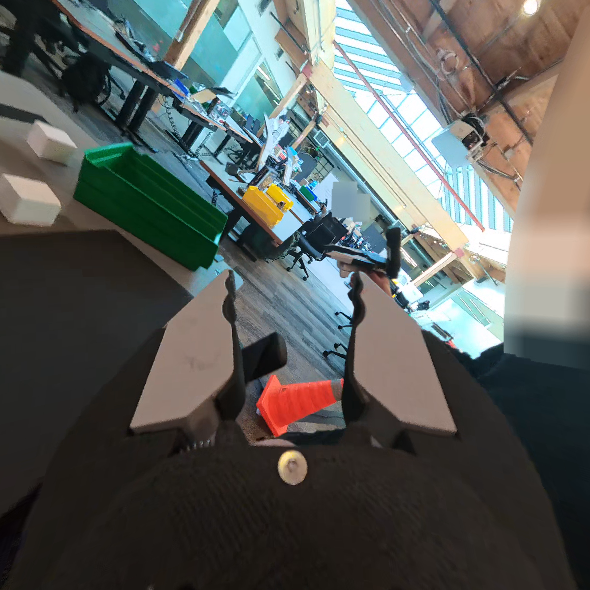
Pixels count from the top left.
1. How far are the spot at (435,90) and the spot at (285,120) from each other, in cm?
209.4
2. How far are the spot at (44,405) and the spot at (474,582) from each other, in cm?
35.1
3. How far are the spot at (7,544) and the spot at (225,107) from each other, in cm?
431.6
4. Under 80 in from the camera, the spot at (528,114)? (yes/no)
no
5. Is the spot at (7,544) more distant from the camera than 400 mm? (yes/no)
no
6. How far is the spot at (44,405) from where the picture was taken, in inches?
9.7
